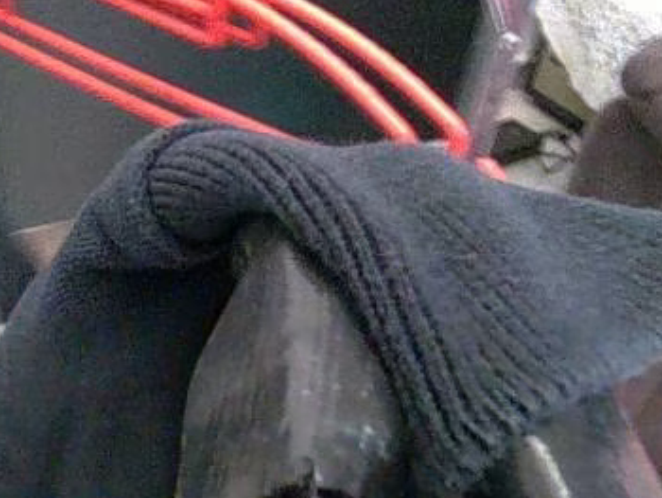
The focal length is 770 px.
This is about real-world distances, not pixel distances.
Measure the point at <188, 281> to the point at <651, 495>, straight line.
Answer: 5.2 cm.
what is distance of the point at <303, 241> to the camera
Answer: 6.8 cm.
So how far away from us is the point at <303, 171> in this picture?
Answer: 7.1 cm.
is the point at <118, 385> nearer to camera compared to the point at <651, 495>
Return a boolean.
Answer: False
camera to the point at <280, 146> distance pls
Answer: 7.7 cm.
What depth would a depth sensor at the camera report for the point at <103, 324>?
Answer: 9.2 cm.
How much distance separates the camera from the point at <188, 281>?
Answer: 9.0 cm.
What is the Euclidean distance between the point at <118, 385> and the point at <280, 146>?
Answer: 3.9 cm.
